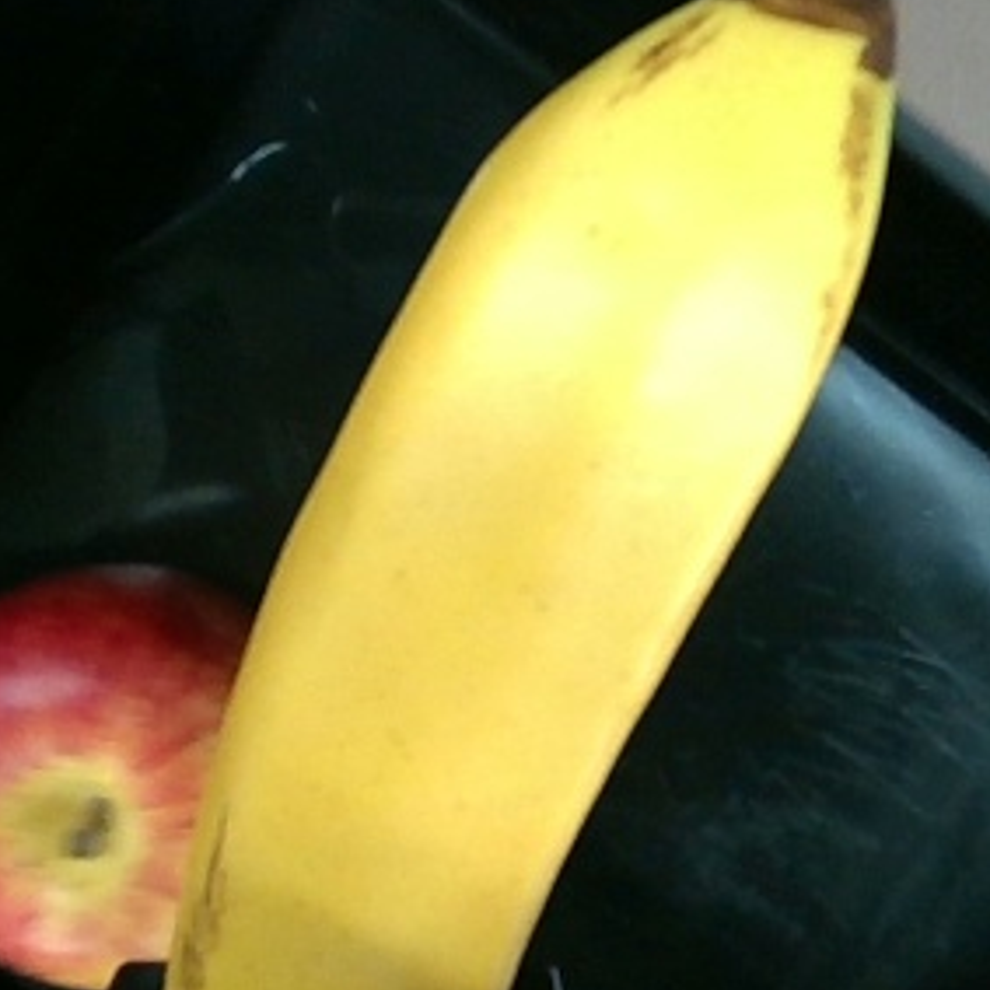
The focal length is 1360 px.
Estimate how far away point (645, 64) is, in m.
0.111
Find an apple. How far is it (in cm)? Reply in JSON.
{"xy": [50, 736], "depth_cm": 21.4}
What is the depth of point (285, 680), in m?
0.124
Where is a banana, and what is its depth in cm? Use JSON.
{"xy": [582, 404], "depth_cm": 11.0}
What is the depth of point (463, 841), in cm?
12.3
